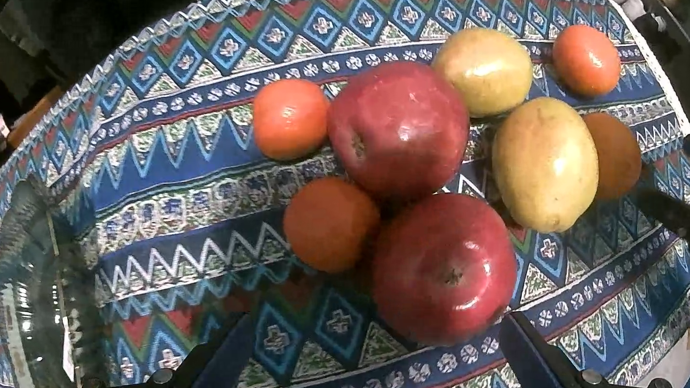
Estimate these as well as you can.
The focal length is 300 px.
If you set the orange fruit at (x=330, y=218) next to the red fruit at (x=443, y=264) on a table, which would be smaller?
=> the orange fruit
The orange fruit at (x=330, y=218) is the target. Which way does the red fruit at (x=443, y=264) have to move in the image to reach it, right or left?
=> left
